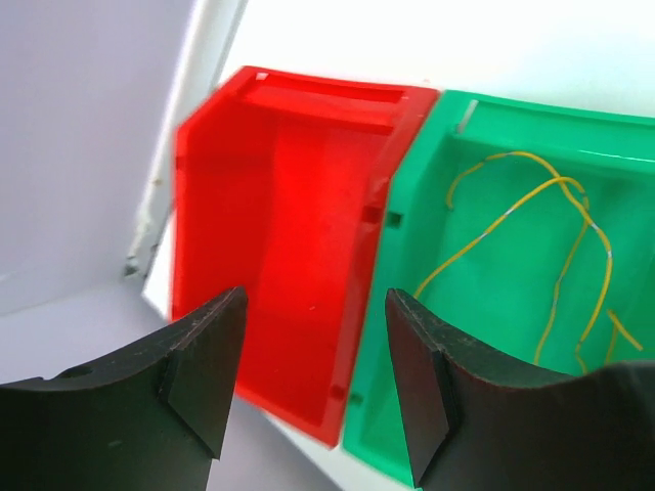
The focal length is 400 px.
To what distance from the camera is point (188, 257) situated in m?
0.23

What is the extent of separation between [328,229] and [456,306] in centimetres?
9.3

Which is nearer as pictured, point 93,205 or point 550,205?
point 550,205

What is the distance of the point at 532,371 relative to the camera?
0.07 meters

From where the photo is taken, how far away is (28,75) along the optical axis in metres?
0.23

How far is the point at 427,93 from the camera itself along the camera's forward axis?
183 mm

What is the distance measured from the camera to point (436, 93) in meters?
0.18

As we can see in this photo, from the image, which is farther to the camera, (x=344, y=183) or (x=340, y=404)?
(x=344, y=183)

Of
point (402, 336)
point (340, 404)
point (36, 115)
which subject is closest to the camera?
point (402, 336)

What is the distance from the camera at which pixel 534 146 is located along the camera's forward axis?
164 millimetres

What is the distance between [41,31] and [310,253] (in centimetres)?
19.9

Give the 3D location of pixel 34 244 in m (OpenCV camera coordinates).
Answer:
(-0.227, -0.005, 0.303)

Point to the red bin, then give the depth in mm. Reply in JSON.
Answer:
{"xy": [276, 205], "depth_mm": 274}

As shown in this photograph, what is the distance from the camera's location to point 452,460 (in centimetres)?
7.1

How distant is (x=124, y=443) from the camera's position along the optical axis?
63mm

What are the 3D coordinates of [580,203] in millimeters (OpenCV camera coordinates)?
(123, -24, 195)

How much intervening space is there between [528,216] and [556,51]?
0.259 feet

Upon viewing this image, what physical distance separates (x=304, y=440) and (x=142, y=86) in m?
0.30
